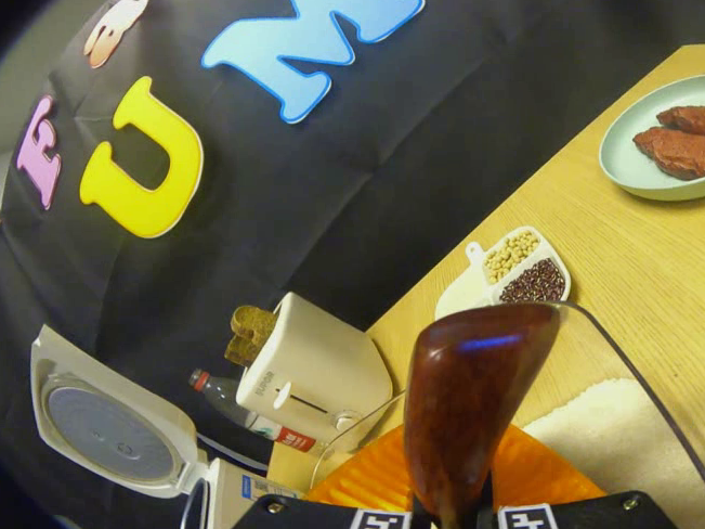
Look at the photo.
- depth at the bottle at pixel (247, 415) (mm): 373
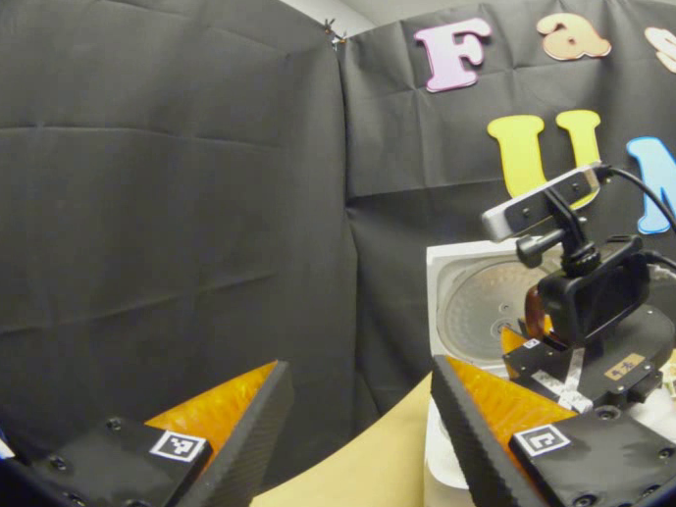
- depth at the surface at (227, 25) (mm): 693
